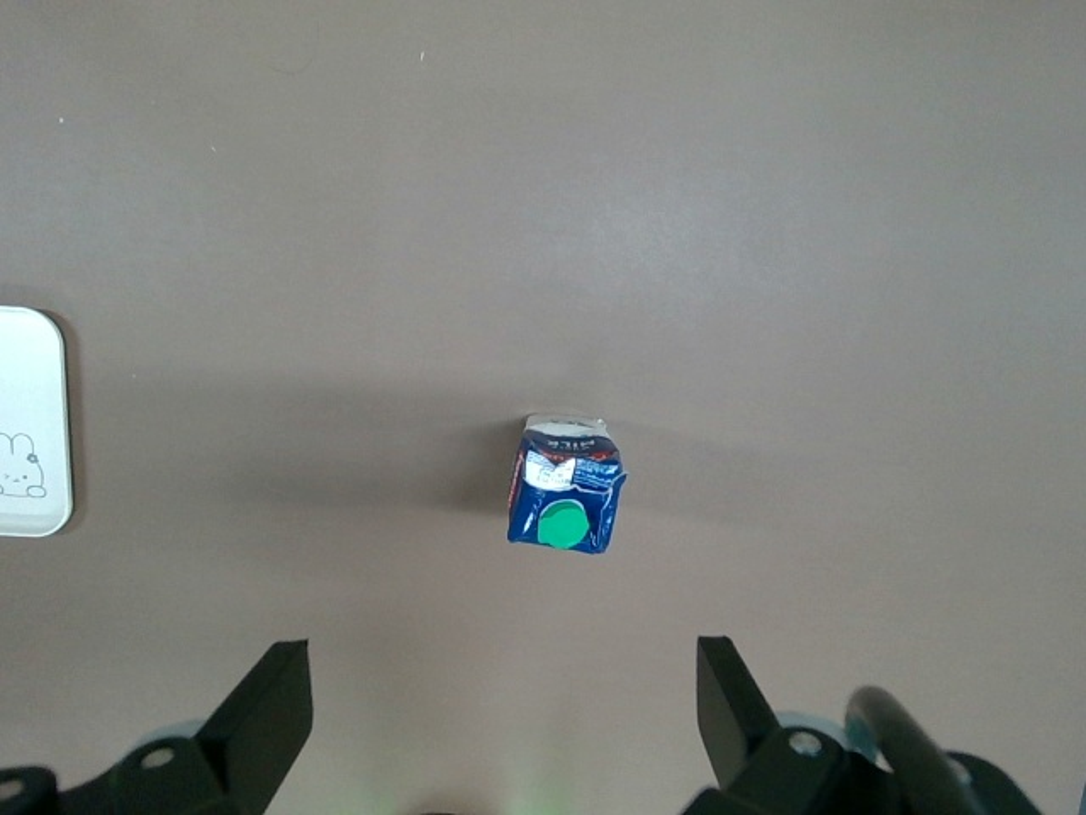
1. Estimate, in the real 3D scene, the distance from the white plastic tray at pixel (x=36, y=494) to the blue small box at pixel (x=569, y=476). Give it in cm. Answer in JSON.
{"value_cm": 54.7}
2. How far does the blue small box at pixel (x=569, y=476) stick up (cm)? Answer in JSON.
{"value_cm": 20.1}
